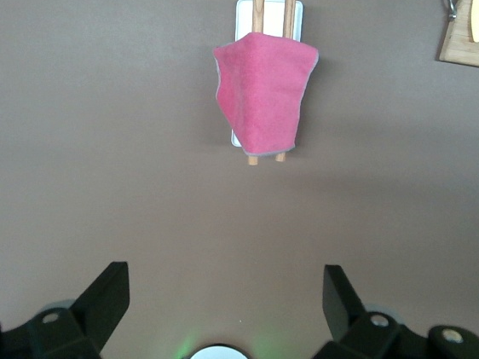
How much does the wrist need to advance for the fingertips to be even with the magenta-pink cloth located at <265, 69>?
Approximately 27.8 centimetres.
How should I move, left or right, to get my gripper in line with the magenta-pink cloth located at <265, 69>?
Looks like right.
